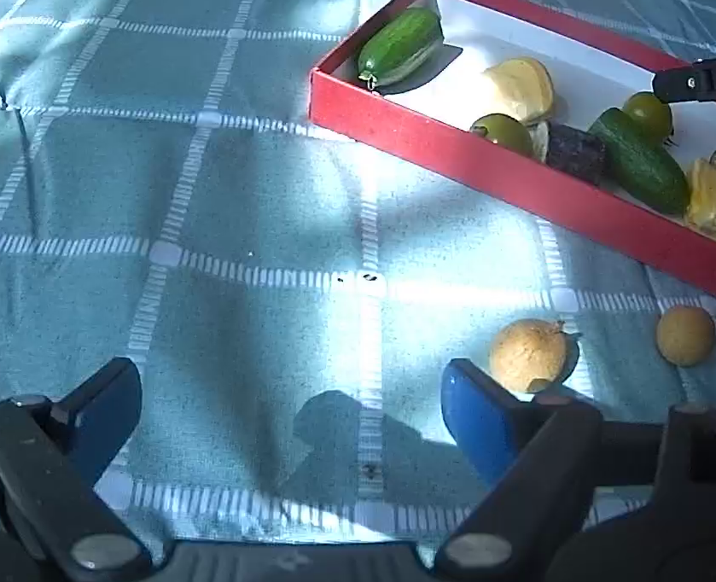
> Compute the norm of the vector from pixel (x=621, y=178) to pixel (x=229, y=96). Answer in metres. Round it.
approximately 0.23 m
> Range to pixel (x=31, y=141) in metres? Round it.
approximately 0.30 m
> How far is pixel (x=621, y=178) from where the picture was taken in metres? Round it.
approximately 0.33 m
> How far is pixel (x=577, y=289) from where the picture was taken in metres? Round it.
approximately 0.29 m
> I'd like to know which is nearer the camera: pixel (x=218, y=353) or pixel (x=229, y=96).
pixel (x=218, y=353)
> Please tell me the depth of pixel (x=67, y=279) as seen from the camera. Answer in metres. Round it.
approximately 0.25 m
